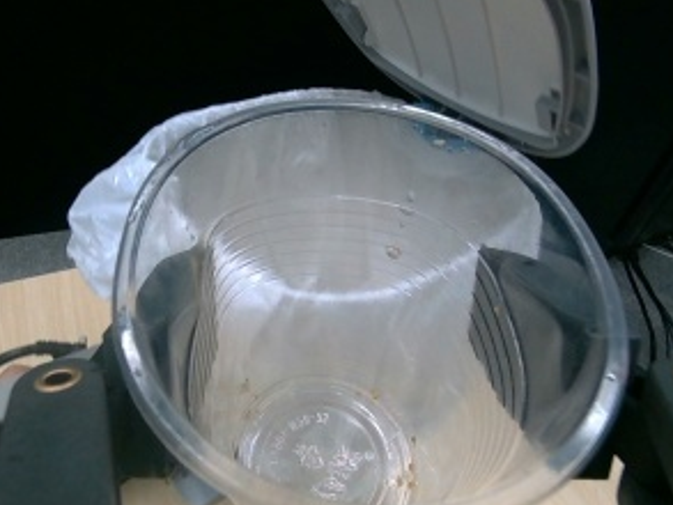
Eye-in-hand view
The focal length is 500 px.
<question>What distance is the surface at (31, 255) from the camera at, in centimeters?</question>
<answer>Close to 134.0cm.</answer>
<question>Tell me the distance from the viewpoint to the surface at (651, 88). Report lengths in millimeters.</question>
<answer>Looks like 1272mm.</answer>
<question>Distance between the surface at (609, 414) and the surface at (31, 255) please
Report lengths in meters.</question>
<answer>Somewhere around 1.552m.</answer>
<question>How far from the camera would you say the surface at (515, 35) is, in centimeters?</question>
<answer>Somewhere near 23.3cm.</answer>
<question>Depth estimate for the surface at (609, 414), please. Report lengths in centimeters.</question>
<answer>Roughly 7.5cm from the viewpoint.</answer>
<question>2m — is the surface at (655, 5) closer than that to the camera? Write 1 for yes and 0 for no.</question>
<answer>1</answer>
